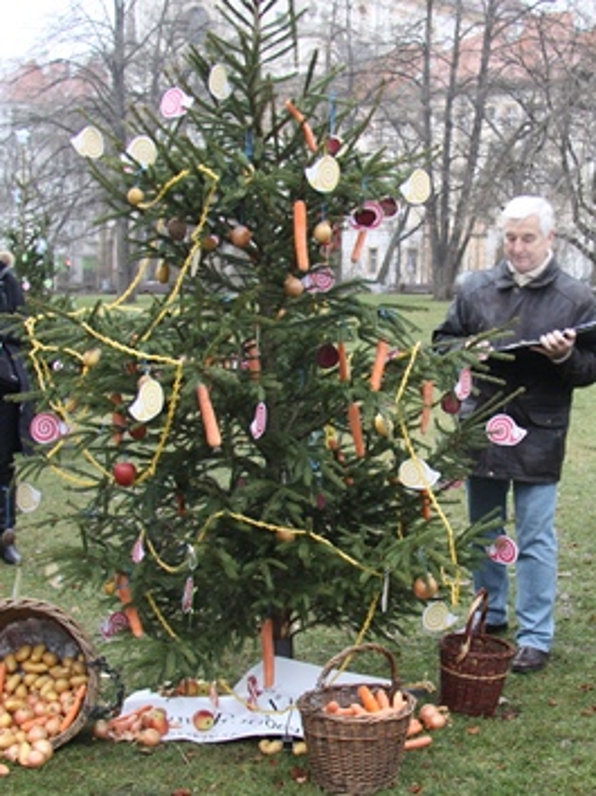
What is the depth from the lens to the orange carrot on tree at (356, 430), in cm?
443.0
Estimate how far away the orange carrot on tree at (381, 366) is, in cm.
442.0
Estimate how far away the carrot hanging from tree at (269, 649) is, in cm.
459.4
